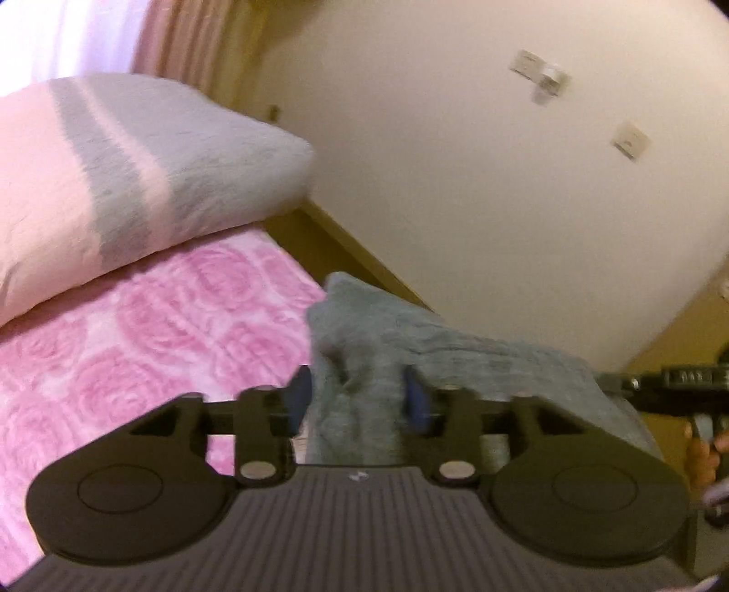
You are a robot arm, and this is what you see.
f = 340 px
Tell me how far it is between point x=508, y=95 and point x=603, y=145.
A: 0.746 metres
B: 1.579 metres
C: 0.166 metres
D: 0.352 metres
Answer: D
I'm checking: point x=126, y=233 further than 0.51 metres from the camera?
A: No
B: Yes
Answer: A
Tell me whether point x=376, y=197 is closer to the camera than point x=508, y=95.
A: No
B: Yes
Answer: A
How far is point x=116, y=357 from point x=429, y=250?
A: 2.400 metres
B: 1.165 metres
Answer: B
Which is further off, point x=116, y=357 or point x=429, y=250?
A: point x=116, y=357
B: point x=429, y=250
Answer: B
